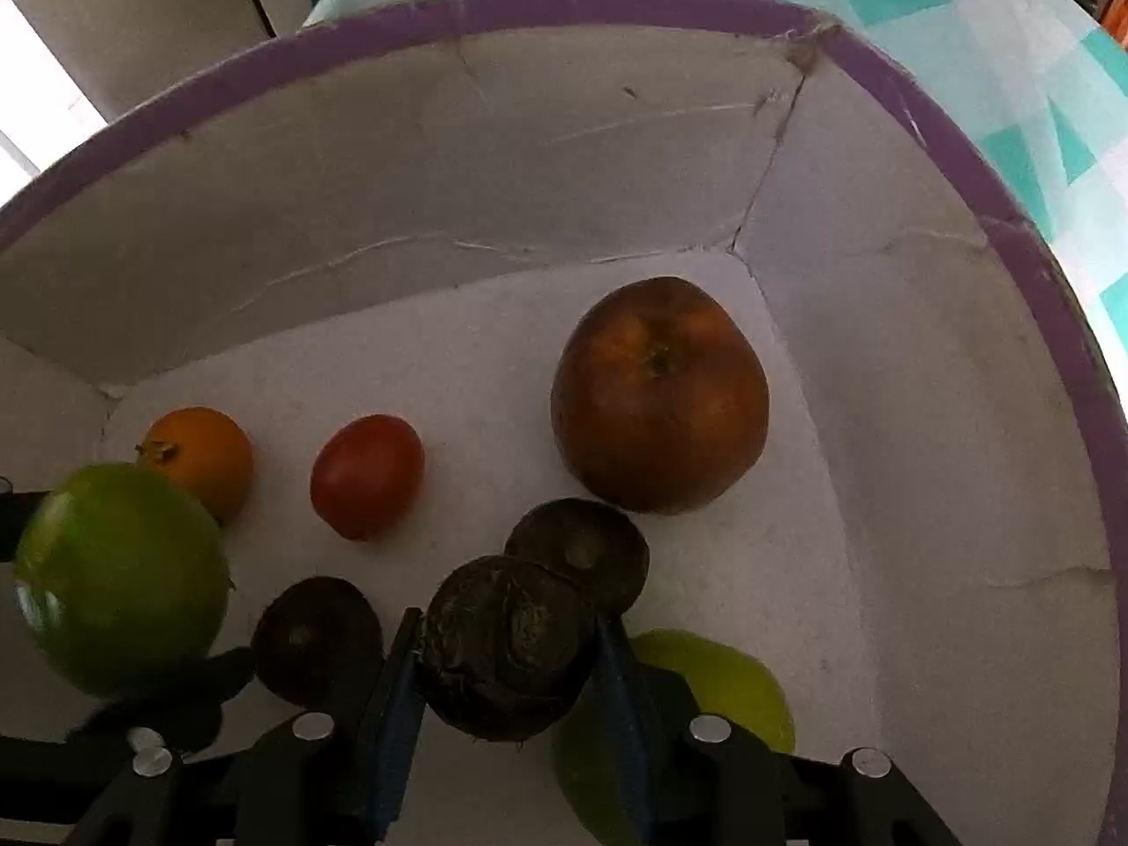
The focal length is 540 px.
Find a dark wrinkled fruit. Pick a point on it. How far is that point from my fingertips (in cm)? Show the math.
Where the fingertips would meet: at (516, 642), depth: about 12.9 cm
Dark wrinkled fruit: at (583, 540), depth: about 14.6 cm
Forward = object depth - fingertip depth = 14.6 - 12.9 = 1.7 cm
Right of the fingertips: about 1.8 cm
Down from the fingertips: about -2.3 cm
Straight-line distance = sqrt(forward^2 + right^2 + down^2) = sqrt(1.7^2 + 1.8^2 + (-2.3)^2) = 3.4 cm
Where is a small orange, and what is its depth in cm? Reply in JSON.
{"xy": [200, 449], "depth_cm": 15.6}
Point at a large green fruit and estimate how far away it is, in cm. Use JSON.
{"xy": [117, 565], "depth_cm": 9.5}
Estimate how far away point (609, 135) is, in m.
0.135
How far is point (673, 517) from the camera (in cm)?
17.1
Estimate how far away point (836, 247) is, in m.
0.135
